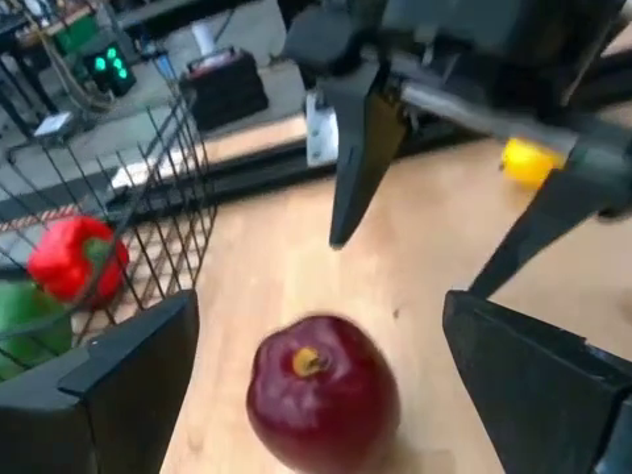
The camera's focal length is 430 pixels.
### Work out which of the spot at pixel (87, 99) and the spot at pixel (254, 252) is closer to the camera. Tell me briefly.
Should be the spot at pixel (254, 252).

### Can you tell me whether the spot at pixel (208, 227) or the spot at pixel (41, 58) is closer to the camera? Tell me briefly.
The spot at pixel (208, 227), it seems.

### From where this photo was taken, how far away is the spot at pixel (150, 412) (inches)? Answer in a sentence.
I'd estimate 3.1 inches.

